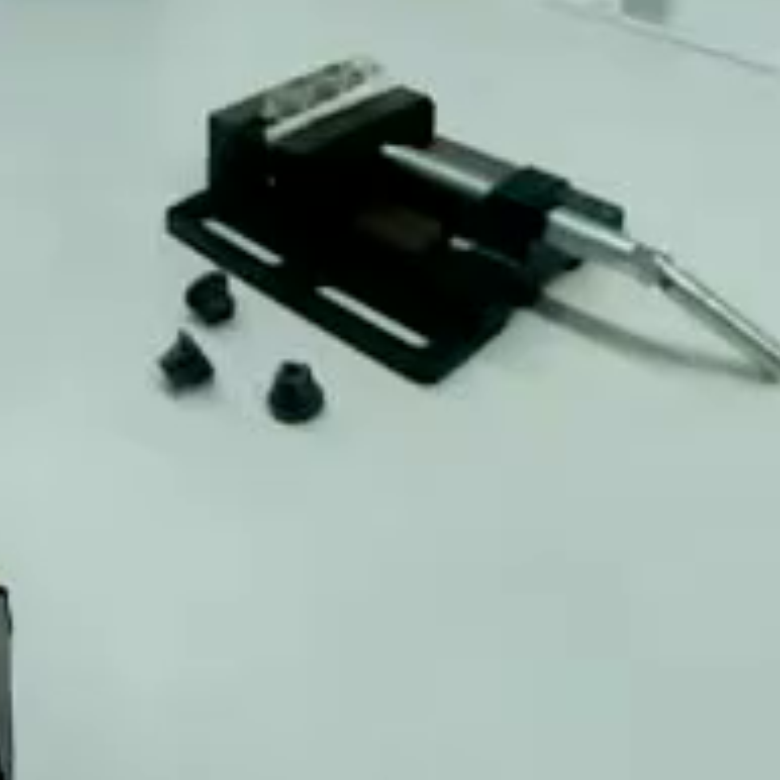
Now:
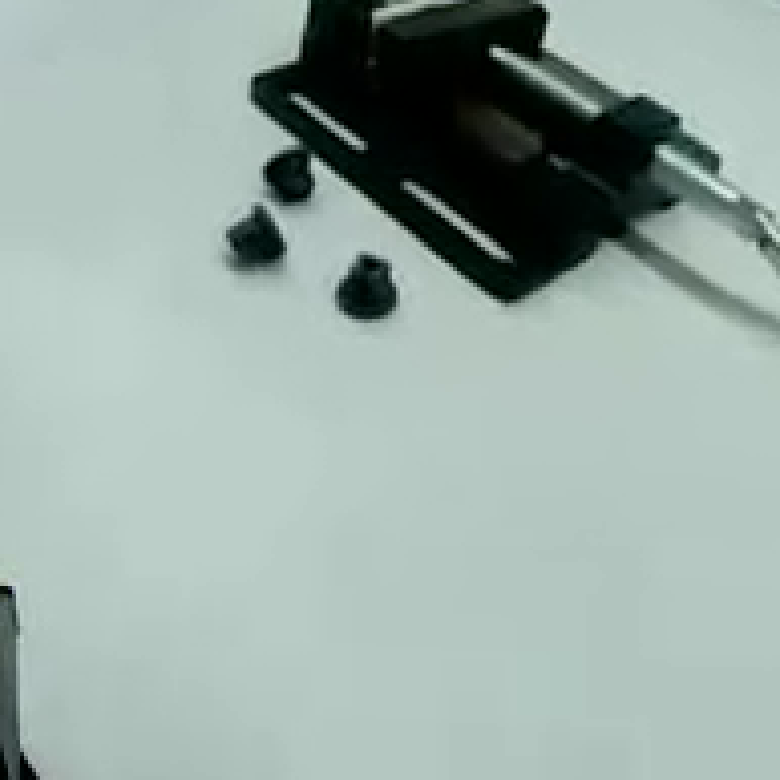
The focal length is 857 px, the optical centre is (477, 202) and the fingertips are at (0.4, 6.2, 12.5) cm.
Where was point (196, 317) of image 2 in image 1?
[139, 444]
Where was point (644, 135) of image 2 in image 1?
[535, 204]
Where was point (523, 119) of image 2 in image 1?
[420, 209]
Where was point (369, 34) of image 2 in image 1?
[266, 153]
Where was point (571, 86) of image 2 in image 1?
[463, 169]
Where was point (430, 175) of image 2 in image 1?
[342, 277]
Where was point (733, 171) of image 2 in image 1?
[631, 223]
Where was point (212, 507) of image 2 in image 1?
[174, 616]
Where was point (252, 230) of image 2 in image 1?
[180, 356]
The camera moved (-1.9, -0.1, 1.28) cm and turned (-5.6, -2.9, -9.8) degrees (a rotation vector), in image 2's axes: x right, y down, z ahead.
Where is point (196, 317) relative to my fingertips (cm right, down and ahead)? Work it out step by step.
Same point in image 1: (139, 444)
Lens distortion: too large to triangulate
Estimated depth ≈ 24.1 cm
Right of the camera ≈ -8.3 cm
Down from the camera ≈ 3.4 cm
Offset = (right, down, depth) - fingertips = (-8.3, 3.4, 24.1) - (0.4, 6.2, 12.5) = (-8.7, -2.8, 11.6) cm
Between the fingers? no
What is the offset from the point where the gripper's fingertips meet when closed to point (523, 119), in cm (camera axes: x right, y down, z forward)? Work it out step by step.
Same point in image 1: (420, 209)
Lens distortion: small
With the camera's turn undone = (420, 209) rotated by (5.6, 2.9, 9.8) degrees = (470, 119)
Disparity in x = 470 - 523 = -53 px
Pixels from centre = 470 - 477 = -7 px
Depth = (focal length × move right - pixels from centre × move ahead) / disparity = (857 × (-1.9) - (-7) × 1.28) / (-53) = (-1628.3 - (-8.96)) / (-53) = -1619.34 / (-53) = 30.6 cm
Right of the camera = (x - centre x) × depth / focal length = (523 - 477) × 30.6 / 857 = 1.6 cm
Down from the camera = (y - centre y) × depth / focal length = (119 - 202) × 30.6 / 857 = -3.0 cm
Offset = (right, down, depth) - fingertips = (1.6, -3.0, 30.6) - (0.4, 6.2, 12.5) = (1.2, -9.2, 18.1) cm
Between the fingers? no
